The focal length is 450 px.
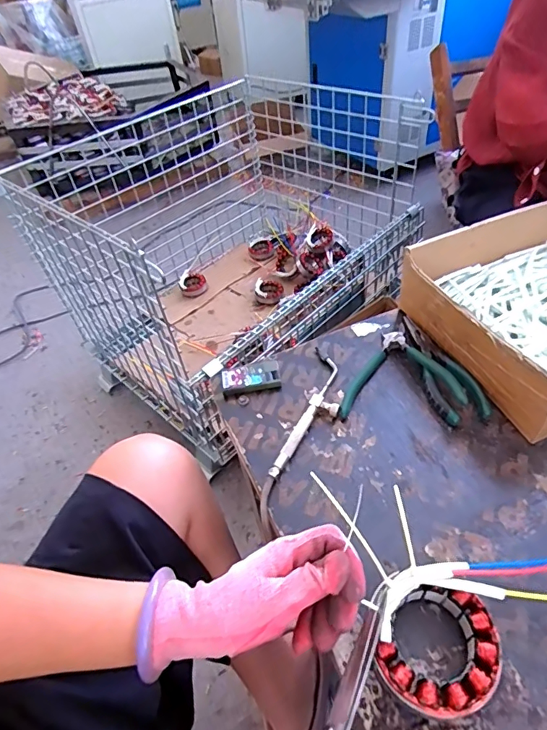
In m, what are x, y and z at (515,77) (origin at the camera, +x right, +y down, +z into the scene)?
(0.431, -0.512, 0.767)

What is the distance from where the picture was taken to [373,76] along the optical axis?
169.9cm

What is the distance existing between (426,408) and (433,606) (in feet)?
0.641

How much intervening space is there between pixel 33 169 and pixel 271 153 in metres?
1.332

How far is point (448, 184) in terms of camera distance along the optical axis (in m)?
1.073

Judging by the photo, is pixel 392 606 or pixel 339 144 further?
pixel 339 144

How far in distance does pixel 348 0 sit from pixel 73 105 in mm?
1394

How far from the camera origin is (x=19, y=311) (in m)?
1.685

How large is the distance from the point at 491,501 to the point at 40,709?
0.406 metres

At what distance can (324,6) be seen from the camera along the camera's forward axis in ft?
4.157

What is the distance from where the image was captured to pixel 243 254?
1.507 meters

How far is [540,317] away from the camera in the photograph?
1.720 feet

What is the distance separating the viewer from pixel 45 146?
1.996 m

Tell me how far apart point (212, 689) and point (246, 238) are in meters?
1.299

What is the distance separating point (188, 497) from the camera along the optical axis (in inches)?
19.61

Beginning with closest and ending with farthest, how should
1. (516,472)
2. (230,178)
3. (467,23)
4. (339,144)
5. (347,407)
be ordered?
(516,472)
(347,407)
(339,144)
(230,178)
(467,23)

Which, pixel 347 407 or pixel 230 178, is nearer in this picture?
pixel 347 407

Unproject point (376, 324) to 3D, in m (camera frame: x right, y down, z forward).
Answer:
(0.132, -0.053, 0.573)

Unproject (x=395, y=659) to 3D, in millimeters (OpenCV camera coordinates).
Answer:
(84, 201, 323)

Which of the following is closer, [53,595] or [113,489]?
[53,595]

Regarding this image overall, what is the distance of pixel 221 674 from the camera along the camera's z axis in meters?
0.831

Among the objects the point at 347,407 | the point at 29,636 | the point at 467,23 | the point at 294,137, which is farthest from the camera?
the point at 467,23

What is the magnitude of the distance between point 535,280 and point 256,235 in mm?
1209
